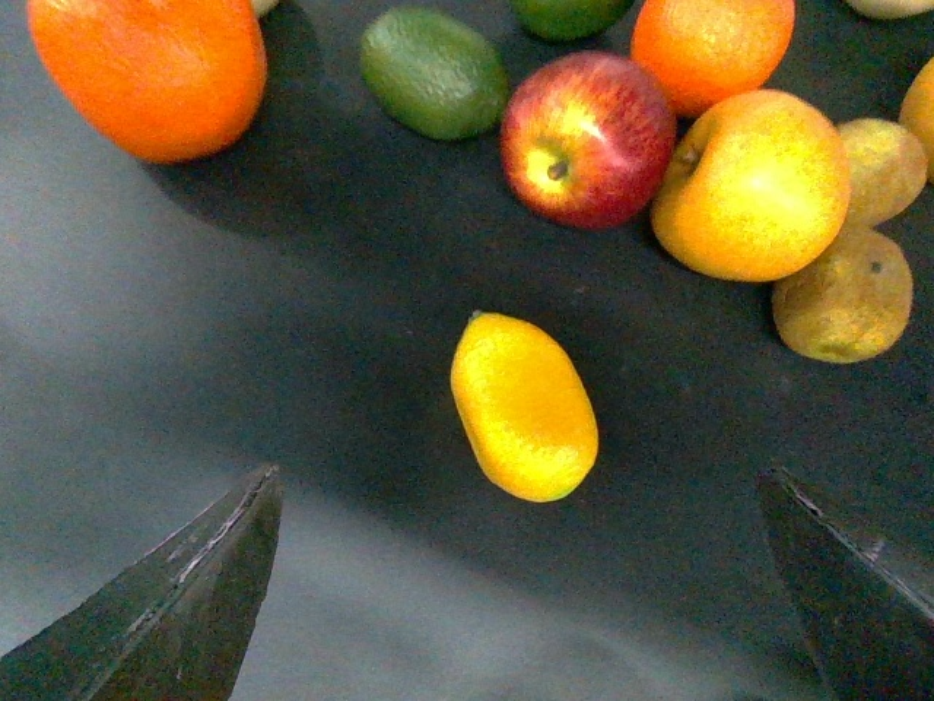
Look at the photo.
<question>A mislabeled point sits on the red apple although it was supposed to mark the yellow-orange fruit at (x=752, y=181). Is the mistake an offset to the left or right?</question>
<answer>left</answer>
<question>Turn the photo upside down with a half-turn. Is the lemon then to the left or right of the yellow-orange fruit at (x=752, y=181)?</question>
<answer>right</answer>
